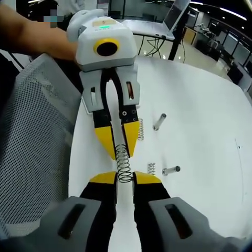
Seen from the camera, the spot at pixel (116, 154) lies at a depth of 14.7 centimetres.
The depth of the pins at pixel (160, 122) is 24.2 centimetres.
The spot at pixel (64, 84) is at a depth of 25.1 centimetres.
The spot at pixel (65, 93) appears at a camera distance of 26.3 centimetres.
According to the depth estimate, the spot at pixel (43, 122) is 19.4 centimetres from the camera.
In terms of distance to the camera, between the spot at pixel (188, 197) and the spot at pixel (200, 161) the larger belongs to the spot at pixel (200, 161).
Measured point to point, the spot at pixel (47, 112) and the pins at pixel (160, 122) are 25.7 centimetres apart.
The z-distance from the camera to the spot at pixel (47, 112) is 20.6 centimetres.
